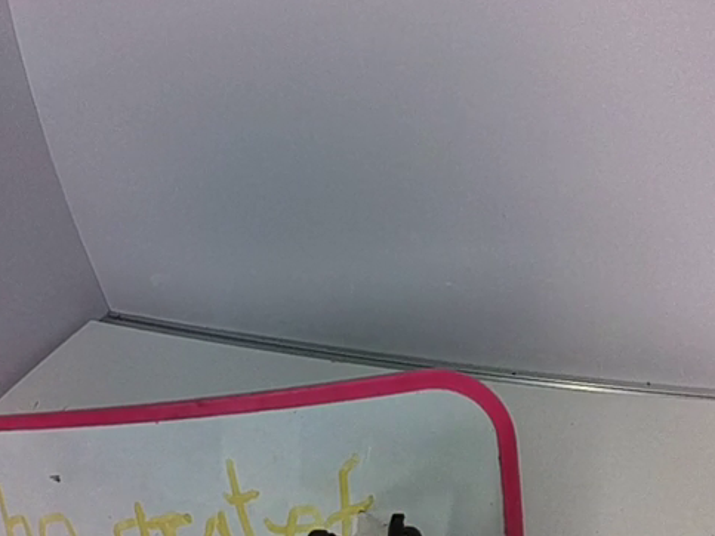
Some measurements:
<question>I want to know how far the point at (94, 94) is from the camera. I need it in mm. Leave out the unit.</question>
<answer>612</answer>
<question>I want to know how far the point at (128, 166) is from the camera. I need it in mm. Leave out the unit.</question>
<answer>649</answer>
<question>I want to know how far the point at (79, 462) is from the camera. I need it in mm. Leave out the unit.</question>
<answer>164</answer>
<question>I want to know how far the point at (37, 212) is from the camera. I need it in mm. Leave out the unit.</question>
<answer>712</answer>
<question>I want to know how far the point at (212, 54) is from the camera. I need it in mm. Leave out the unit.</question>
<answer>506</answer>
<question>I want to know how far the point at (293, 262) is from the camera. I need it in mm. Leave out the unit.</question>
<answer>600</answer>
